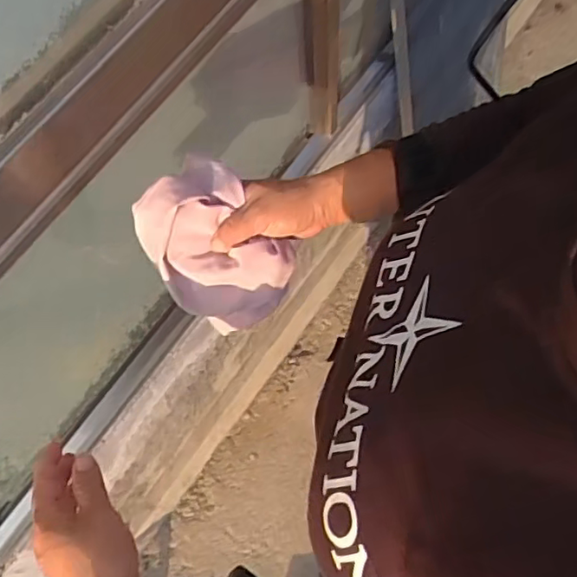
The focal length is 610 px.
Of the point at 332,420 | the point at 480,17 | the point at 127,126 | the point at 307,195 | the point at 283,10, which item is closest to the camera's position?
the point at 332,420

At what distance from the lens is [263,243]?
518 millimetres

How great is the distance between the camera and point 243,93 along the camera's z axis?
0.788 m

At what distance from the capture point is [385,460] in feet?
0.913

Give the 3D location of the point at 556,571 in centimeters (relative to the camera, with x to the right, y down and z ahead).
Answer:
(8.2, 8.6, 18.5)

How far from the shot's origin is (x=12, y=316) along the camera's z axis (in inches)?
58.76

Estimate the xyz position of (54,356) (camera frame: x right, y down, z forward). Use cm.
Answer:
(-60.8, 17.6, 157.5)

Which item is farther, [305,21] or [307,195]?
[305,21]

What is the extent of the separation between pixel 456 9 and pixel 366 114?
1.234 ft

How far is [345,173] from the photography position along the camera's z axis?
50.9 cm

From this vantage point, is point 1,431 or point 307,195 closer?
point 307,195

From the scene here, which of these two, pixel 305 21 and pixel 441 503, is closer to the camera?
pixel 441 503

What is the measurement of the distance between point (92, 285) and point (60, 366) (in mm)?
226

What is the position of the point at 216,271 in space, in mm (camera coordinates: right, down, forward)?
(-62, -15, 523)

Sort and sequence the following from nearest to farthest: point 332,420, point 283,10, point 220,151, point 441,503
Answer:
point 441,503 < point 332,420 < point 283,10 < point 220,151

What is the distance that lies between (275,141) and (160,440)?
1.867 feet

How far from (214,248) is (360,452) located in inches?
11.11

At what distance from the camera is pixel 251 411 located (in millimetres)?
1409

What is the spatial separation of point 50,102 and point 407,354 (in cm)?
36.7

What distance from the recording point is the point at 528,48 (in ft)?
5.795

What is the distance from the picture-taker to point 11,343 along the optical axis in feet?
4.919

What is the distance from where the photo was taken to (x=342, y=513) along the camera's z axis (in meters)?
0.295

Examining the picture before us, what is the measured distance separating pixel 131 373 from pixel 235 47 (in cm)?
48.8
